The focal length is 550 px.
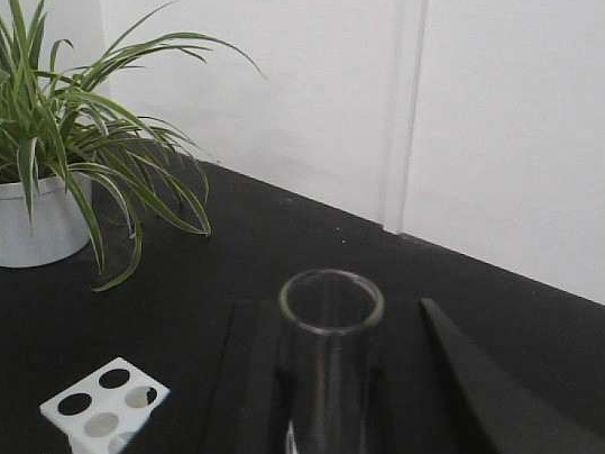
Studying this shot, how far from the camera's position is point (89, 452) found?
0.401 meters

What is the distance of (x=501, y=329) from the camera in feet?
2.226

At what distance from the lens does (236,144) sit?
3.493ft

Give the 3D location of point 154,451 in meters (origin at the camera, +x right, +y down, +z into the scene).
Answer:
(-0.019, 0.029, 0.076)

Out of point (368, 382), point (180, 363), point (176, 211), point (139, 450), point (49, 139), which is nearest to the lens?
point (139, 450)

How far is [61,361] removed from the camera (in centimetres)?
61.3

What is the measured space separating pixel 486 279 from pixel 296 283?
0.726 m

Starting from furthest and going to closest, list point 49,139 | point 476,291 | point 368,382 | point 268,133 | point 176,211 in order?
point 268,133, point 176,211, point 476,291, point 49,139, point 368,382

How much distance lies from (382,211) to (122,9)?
2.277ft

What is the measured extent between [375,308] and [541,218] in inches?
28.00

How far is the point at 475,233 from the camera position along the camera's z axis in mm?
810

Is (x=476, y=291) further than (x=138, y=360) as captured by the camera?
Yes

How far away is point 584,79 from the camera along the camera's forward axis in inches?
25.30

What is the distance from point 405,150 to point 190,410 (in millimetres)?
776

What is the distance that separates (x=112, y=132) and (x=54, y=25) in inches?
20.64

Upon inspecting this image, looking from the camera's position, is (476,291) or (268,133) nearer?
(476,291)

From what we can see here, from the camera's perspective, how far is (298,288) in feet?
0.341

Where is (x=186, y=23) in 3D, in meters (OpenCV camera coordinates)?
(-0.216, -0.383, 1.031)

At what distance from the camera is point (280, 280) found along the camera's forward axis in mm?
759

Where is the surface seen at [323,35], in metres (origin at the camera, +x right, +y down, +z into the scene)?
(0.034, -0.299, 0.849)

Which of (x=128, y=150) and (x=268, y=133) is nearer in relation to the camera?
(x=128, y=150)

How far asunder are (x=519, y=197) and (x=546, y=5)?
0.249 m

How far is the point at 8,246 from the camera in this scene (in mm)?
744
